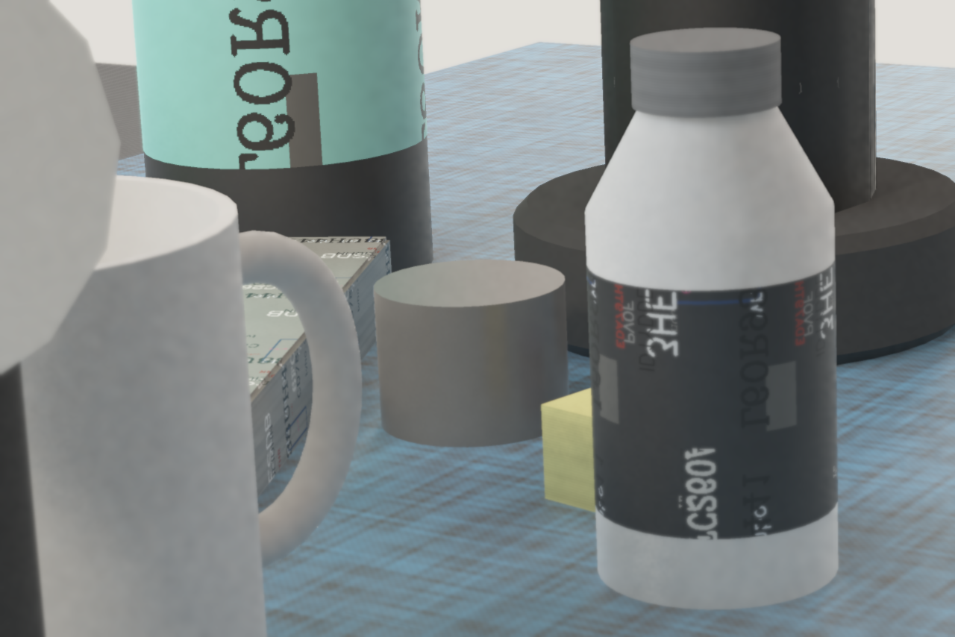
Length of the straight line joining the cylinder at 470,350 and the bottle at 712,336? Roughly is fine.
5 inches
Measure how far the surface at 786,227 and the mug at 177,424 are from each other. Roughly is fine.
5 inches
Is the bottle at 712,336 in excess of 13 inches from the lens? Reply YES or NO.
YES
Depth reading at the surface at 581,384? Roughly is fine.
28 inches
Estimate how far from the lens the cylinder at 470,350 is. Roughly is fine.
26 inches
